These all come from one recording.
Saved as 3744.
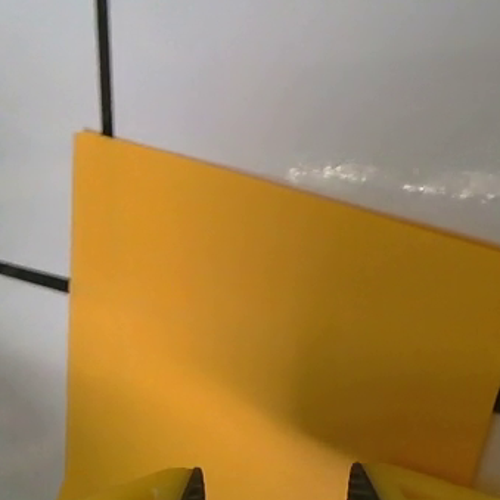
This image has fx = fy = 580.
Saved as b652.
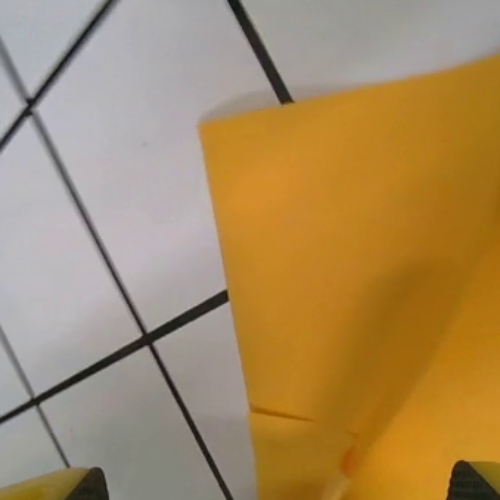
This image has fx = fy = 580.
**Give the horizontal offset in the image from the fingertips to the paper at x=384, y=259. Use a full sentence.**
The off-center distance of the paper at x=384, y=259 from the gripper centerline is 29 mm right.

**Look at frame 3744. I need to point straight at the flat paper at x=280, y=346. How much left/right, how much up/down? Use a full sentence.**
In the plane at right angles to the fingers, the tool must move to align with the flat paper at x=280, y=346 by 1 mm right and 16 mm up.

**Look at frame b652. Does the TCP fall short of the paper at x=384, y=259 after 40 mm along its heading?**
Yes.

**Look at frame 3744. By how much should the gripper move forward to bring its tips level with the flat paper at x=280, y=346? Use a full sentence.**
Only counting the approach direction, the flat paper at x=280, y=346 is forward of the fingertip plane by 19 mm.

